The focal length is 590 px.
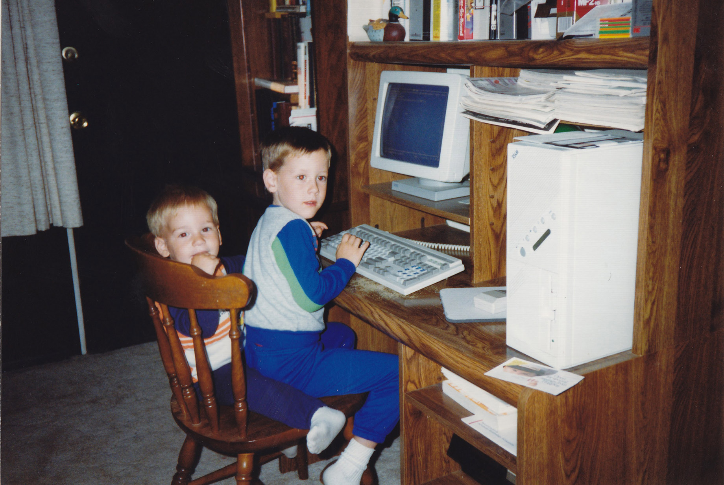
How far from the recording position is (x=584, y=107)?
1.15 m

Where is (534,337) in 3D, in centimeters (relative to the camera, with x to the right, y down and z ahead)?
(32, 18, 110)

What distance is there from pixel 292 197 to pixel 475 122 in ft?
1.68

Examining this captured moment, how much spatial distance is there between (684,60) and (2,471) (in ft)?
7.34

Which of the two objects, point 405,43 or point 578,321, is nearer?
point 578,321

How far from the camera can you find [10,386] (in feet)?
8.33

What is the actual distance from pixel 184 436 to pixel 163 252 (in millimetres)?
867

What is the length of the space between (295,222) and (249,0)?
153 cm

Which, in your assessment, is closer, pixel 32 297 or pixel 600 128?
pixel 600 128

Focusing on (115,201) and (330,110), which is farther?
(115,201)

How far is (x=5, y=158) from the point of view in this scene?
2.38 metres

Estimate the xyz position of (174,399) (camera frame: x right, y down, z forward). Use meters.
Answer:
(-0.47, 0.39, 1.48)

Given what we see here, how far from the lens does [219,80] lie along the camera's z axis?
2715 mm

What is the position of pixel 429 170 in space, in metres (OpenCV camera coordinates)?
(0.20, -0.21, 1.71)

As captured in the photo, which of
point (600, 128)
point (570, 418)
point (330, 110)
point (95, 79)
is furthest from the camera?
point (95, 79)

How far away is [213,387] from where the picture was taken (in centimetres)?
133

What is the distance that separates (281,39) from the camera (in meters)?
2.50

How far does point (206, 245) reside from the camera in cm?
160

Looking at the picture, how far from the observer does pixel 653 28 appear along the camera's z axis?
931 millimetres

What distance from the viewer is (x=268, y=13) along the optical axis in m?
2.48

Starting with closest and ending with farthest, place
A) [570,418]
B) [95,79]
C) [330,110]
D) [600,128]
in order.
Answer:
[570,418], [600,128], [330,110], [95,79]

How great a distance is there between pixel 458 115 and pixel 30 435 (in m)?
1.89

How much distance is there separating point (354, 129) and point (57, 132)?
1.34 meters
